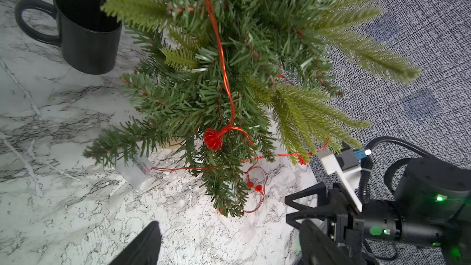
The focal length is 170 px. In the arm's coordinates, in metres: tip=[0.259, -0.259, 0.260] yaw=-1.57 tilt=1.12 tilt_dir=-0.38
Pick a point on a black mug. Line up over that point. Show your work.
Black mug: pixel (87, 39)
Spot straight below the gripper: (128, 233)
Error right in the image ~ -0.131 m
Error up in the image ~ 0.230 m
Image right, in the arm's axes = (cos(yaw), sin(yaw)) = (cos(-1.57), sin(-1.57)) = (0.001, -1.000)
Image up, in the arm's axes = (-sin(yaw), cos(yaw)) = (1.000, 0.001)
Move = error right * image right + error up * image up = -0.131 * (0.001, -1.000) + 0.230 * (1.000, 0.001) = (0.230, 0.131) m
Target = tip + move = (0.259, -0.259) + (0.230, 0.131) = (0.489, -0.128) m
Distance to move = sqrt(0.230**2 + 0.131**2) = 0.265 m
Lined up before moving (within 0.02 m)? 0.265 >= 0.02, so no
